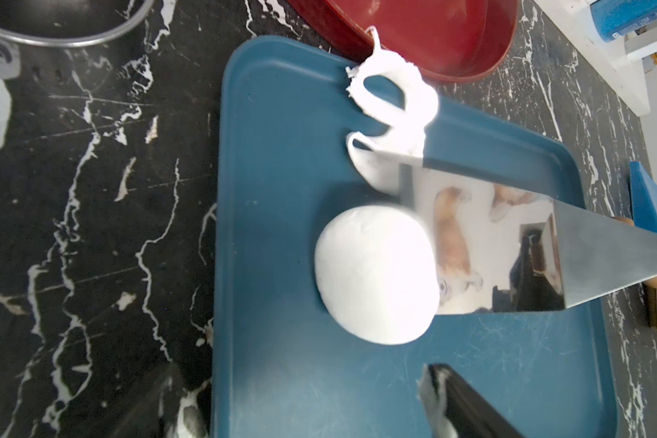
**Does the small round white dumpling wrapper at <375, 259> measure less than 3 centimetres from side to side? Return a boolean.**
False

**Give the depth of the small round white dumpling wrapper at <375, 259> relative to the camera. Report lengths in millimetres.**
144

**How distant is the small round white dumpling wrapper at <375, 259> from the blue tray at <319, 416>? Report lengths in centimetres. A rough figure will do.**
8

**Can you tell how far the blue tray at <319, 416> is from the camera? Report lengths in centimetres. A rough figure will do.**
15

